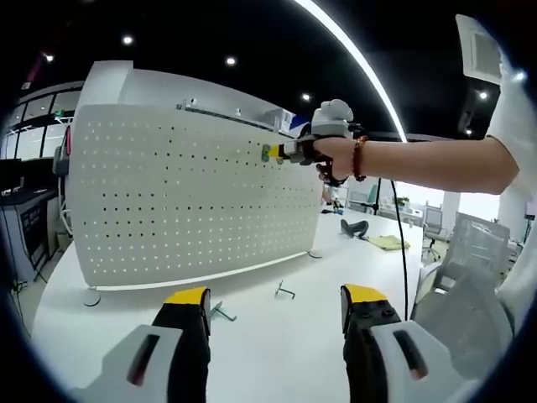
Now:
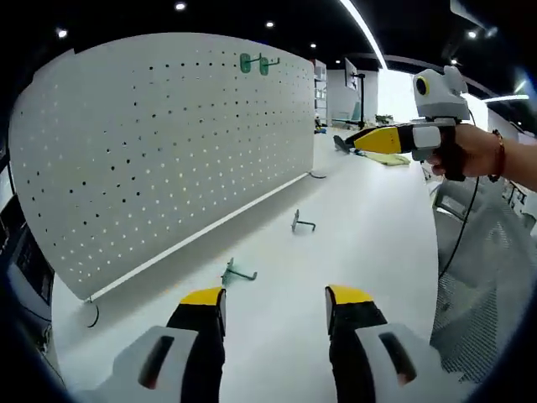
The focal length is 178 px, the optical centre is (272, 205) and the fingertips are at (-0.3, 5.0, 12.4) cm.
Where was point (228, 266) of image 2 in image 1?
[216, 306]
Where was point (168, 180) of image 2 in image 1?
[178, 232]
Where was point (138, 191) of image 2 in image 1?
[153, 232]
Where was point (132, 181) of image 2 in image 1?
[151, 224]
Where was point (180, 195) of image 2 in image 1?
[185, 246]
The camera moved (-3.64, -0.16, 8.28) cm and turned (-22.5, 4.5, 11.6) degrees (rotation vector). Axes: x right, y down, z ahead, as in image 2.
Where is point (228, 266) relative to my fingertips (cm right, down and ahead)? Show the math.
In image 1: (216, 306)
Lens distortion: too large to triangulate
Depth by eye ≈ 23.9 cm
Right of the camera ≈ -6.3 cm
Down from the camera ≈ 8.7 cm
From the fingertips = (right, down, depth) - fingertips = (-6.3, 8.7, 23.9) - (-0.3, 5.0, 12.4) = (-6.0, 3.7, 11.5) cm
Would closing now pinch that exact spot? no
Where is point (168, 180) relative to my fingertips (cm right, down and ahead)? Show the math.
In image 1: (178, 232)
Lens distortion: too large to triangulate
Depth by eye ≈ 24.2 cm
Right of the camera ≈ -16.3 cm
Down from the camera ≈ -4.0 cm
From the fingertips = (right, down, depth) - fingertips = (-16.3, -4.0, 24.2) - (-0.3, 5.0, 12.4) = (-16.0, -9.0, 11.8) cm
Would closing now pinch that exact spot? no
